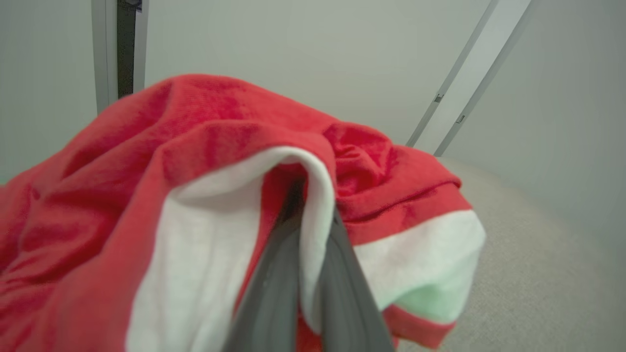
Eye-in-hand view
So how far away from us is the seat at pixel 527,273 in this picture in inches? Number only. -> 10.8
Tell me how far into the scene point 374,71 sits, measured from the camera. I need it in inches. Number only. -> 30.2
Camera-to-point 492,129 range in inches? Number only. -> 31.6
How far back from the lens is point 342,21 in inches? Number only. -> 23.5
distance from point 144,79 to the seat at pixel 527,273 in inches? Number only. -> 26.3
